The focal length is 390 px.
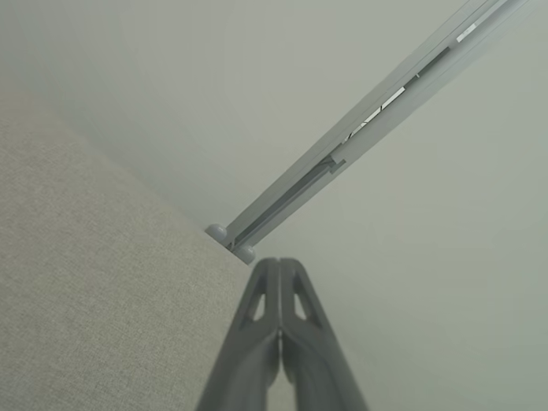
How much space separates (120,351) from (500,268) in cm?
76.6

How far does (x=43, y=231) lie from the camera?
0.292m

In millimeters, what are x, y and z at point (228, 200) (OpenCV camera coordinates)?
(-87, -9, 751)

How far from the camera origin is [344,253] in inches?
31.13

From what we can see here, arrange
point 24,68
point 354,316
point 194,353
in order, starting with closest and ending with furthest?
1. point 194,353
2. point 24,68
3. point 354,316

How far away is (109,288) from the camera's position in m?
0.296

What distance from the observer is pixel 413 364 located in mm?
901

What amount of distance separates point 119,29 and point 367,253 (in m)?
0.594

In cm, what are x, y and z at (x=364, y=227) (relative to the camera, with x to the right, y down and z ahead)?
(17.8, 4.4, 75.9)

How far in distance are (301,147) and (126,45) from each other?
1.072 ft

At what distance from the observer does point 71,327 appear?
9.86 inches

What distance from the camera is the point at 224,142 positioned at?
0.702 metres

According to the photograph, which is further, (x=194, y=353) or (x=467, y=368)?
(x=467, y=368)

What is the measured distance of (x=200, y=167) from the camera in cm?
72.6

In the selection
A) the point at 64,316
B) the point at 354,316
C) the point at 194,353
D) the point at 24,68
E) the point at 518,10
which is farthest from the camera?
the point at 354,316

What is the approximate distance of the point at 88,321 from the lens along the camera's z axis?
0.263 metres

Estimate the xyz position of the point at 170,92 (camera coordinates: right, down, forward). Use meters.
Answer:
(-0.173, -0.188, 0.671)

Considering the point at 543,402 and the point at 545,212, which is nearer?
the point at 545,212

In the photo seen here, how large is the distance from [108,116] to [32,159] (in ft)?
1.249

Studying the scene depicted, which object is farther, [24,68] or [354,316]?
[354,316]

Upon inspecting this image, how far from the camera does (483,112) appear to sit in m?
0.650

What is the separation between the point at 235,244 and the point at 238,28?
399 mm

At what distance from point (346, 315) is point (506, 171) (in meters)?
0.438
